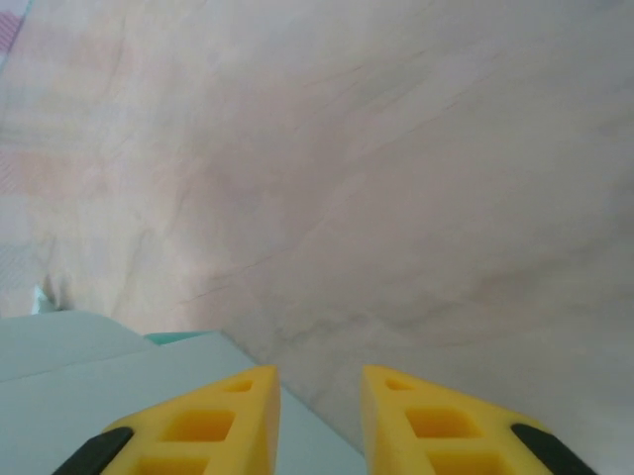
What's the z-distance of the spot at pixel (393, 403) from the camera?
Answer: The spot at pixel (393, 403) sits about 70 mm away.
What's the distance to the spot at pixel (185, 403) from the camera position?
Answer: Around 72 mm.
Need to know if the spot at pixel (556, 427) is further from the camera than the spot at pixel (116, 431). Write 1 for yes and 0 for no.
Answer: 1
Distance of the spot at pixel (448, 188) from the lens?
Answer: Roughly 133 mm.
